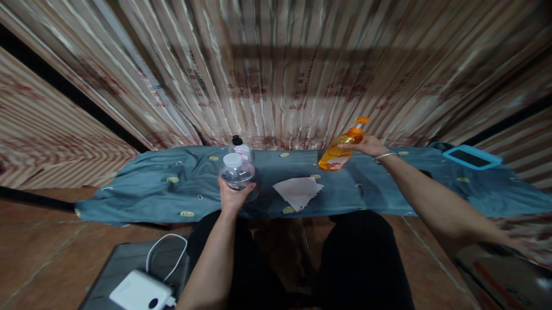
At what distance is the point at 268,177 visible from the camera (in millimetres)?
527

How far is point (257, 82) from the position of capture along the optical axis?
737mm

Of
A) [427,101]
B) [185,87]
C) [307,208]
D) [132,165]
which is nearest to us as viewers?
[307,208]

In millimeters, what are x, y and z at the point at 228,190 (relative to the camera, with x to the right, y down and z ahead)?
(-108, 106, 343)

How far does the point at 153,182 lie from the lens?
47.5 centimetres

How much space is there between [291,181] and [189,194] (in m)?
0.347

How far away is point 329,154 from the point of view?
1.705 ft

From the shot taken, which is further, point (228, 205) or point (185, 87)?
point (185, 87)

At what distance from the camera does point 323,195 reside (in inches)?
18.18

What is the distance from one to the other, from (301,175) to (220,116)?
2.596ft

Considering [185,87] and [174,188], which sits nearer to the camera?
[174,188]

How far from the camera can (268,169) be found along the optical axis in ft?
1.842

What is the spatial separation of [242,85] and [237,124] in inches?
13.80

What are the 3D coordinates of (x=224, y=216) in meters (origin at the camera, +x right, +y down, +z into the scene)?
(-0.104, 0.171, 0.309)

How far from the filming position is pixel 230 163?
0.967ft

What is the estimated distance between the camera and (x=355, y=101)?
841mm

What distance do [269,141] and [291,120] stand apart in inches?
10.86

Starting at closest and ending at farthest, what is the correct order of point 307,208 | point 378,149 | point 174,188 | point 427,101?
point 378,149, point 307,208, point 174,188, point 427,101

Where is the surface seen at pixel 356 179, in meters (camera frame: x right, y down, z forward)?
(0.321, 0.107, 0.520)

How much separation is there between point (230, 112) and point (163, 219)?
836 millimetres

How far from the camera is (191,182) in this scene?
0.502 metres

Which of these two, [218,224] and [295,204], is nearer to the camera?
[218,224]

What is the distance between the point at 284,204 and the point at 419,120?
125.8 centimetres
